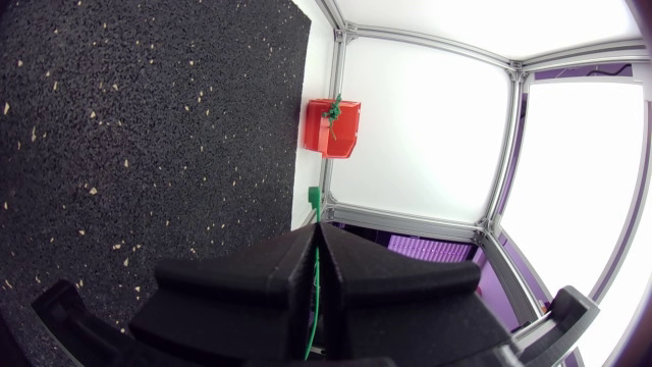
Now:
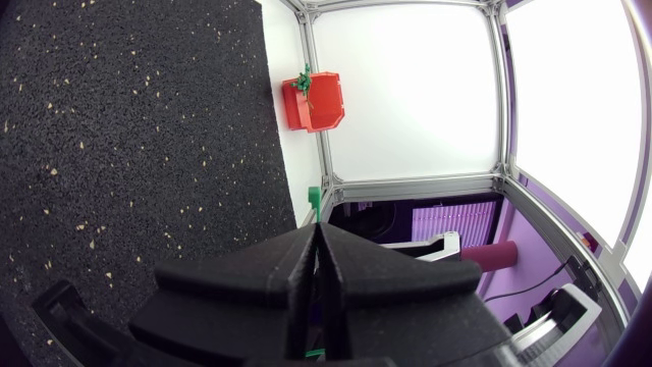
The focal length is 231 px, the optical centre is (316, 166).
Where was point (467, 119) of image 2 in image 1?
[466, 172]
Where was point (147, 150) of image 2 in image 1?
[189, 170]
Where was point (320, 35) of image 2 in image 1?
[352, 58]
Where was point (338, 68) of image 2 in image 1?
[362, 98]
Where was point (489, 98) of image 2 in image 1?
[492, 158]
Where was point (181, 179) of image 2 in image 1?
[213, 199]
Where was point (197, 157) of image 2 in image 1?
[229, 177]
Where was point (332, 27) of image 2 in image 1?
[366, 53]
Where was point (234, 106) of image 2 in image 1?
[268, 127]
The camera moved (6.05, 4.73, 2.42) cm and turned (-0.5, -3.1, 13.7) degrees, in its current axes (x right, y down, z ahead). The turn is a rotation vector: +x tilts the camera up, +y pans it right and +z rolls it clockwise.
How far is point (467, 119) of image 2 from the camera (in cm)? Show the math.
Same point in image 1: (466, 172)
Lens distortion: too large to triangulate
Estimated depth ≈ 73.4 cm
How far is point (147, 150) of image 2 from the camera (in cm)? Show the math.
Same point in image 1: (189, 170)
Lens distortion: too large to triangulate
Estimated depth ≈ 18.9 cm
